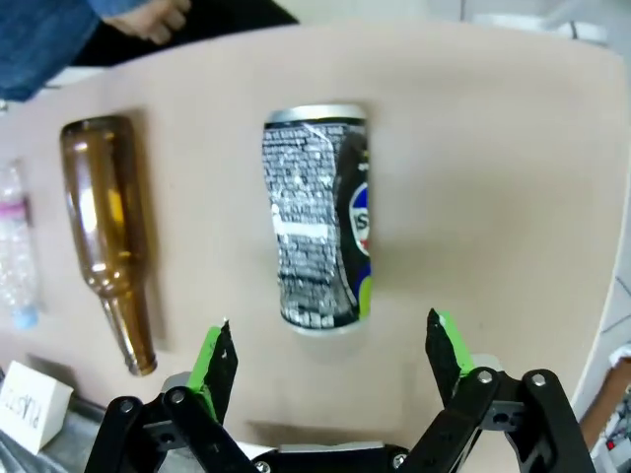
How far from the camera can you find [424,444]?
2.98 inches

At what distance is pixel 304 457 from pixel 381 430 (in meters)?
0.202

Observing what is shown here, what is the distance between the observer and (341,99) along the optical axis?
19.4 cm

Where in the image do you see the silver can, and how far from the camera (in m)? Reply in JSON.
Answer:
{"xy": [315, 223], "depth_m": 0.171}

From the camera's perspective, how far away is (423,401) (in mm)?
237

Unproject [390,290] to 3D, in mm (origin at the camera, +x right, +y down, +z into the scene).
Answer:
(47, 29, 219)

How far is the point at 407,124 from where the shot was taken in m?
0.190

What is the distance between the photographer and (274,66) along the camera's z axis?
0.197 m

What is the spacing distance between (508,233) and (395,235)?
69 mm

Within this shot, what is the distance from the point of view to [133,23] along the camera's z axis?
28.2cm

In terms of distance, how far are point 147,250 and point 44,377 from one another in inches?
10.07

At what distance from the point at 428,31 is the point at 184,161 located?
6.85 inches

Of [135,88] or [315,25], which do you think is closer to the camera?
[315,25]

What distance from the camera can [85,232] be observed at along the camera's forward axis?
0.202m

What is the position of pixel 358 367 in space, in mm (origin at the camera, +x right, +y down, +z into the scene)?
(30, 87, 240)

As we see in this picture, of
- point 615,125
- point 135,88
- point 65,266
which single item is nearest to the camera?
point 615,125

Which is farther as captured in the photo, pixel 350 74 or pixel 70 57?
pixel 70 57

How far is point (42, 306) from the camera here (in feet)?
1.048
